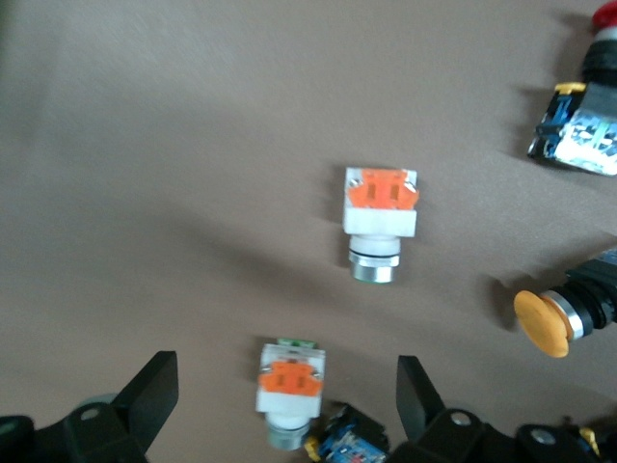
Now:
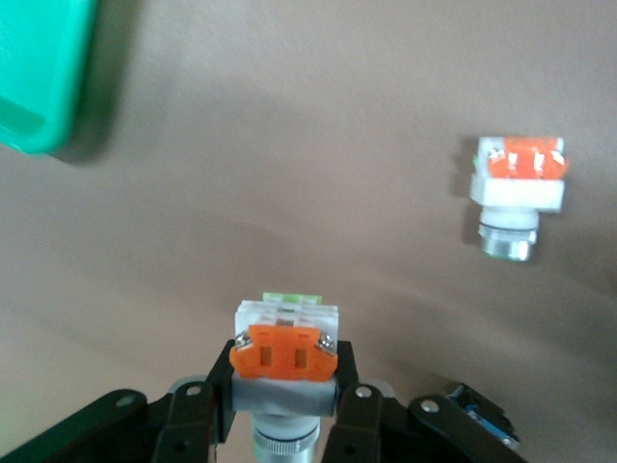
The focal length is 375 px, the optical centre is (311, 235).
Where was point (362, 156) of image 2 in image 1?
[239, 181]
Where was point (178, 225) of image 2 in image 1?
[51, 248]
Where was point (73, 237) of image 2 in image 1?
out of view
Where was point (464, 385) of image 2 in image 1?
[347, 405]
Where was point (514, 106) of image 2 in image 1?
[379, 139]
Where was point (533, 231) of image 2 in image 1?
[395, 256]
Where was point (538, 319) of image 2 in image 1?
[410, 338]
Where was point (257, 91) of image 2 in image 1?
[132, 112]
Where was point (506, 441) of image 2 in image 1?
[383, 457]
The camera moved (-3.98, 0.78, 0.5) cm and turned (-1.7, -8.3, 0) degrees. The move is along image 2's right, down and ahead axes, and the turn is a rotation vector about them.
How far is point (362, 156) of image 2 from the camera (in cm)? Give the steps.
In image 1: (239, 181)
Lens distortion: small
Without the rotation = (239, 181) rotated by (1.7, 8.3, 0) degrees = (294, 171)
Disparity in x = 294 - 362 = -68 px
Pixels from centre = 294 - 311 = -17 px
Depth = (focal length * move right - pixels from centre * move ahead) / disparity = (375 * (-3.98) - (-17) * 0.5) / (-68) = (-1492.5 - (-8.5)) / (-68) = -1484 / (-68) = 21.8 cm
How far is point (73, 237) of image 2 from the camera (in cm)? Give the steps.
In image 1: out of view, so can't triangulate
Depth by eye ~ 26.7 cm
